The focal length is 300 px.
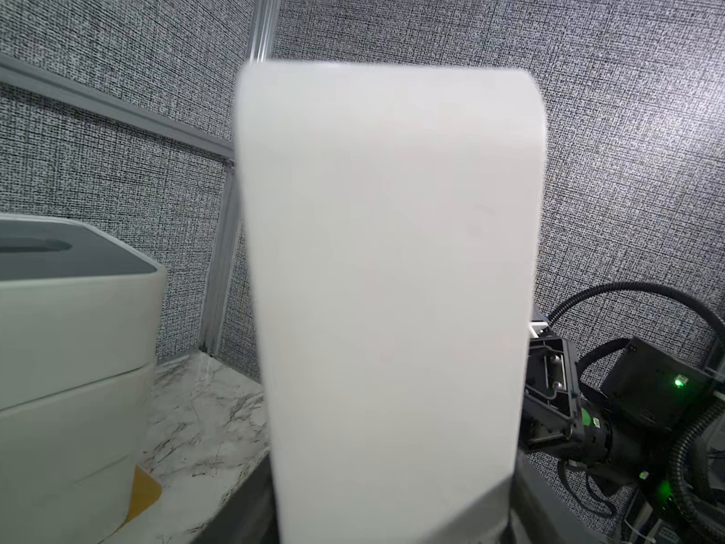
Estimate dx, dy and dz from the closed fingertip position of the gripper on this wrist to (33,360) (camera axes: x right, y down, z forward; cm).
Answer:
(-16.5, -1.3, 6.6)

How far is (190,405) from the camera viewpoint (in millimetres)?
606

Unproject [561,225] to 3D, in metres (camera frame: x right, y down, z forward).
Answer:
(0.369, -0.079, 0.531)

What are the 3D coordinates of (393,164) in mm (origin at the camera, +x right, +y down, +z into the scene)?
(6, -17, 52)

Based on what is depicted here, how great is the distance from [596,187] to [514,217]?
60.9 centimetres

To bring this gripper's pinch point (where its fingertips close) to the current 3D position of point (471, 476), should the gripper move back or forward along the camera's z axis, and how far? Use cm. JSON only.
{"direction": "back", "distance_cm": 2.4}

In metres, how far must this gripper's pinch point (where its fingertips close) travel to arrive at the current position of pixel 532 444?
0.196

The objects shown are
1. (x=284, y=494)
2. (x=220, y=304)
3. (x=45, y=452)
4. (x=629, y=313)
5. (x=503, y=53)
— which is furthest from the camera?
(x=220, y=304)

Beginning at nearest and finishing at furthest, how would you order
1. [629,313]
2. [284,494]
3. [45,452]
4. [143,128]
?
[284,494]
[45,452]
[629,313]
[143,128]

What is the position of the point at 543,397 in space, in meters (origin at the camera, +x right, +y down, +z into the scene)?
(0.133, 0.086, 0.210)

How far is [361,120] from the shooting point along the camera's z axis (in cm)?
5.2

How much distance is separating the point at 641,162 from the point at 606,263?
166mm

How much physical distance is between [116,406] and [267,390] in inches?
7.58

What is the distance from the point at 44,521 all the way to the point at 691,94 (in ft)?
2.782

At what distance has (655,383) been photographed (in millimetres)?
231

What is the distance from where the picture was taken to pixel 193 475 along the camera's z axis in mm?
481

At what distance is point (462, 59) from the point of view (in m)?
0.570

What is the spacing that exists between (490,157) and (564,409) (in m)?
0.239

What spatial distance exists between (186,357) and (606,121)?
96.2 cm

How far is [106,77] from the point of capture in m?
0.513

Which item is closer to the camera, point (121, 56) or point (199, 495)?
point (199, 495)

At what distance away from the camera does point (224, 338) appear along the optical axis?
32.65 inches

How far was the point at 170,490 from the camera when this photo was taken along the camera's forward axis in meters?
0.452

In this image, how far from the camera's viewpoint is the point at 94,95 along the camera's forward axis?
1.570 feet

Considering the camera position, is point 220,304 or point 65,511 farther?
point 220,304

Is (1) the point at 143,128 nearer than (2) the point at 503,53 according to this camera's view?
No

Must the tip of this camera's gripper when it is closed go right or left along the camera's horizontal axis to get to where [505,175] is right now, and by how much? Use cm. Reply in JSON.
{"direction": "right", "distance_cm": 1.7}
